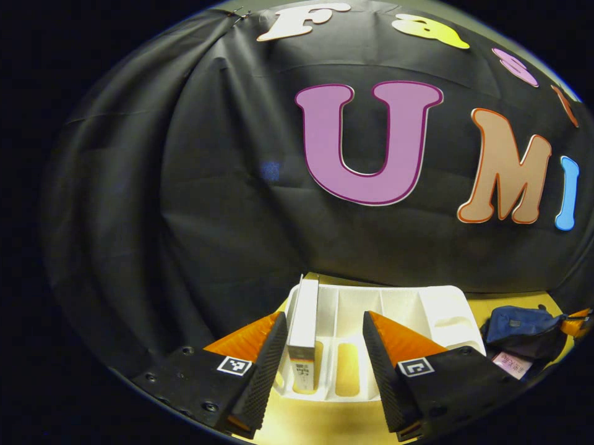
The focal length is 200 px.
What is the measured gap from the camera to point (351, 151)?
38.6 cm

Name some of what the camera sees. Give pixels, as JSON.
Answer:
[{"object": "thin white-spined book", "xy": [304, 327]}]

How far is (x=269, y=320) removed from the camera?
12.3 cm

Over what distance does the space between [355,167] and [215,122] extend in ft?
1.214

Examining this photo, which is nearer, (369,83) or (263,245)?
(369,83)

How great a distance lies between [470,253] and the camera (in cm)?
36.3

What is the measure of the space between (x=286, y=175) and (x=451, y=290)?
0.472 m

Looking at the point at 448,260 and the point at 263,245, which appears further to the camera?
the point at 263,245

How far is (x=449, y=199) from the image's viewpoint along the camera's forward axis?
1.065 ft

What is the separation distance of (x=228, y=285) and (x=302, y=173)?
0.420 metres

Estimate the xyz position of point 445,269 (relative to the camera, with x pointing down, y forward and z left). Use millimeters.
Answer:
(149, 413, -399)

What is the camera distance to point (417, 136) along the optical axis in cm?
29.1

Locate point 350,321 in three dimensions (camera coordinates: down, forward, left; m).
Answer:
(0.229, 0.344, -0.100)

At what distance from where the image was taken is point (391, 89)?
10.38 inches

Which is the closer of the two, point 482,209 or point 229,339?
point 229,339

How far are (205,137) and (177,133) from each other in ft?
0.271

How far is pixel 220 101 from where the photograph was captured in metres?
0.396

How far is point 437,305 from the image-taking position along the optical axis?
259 mm
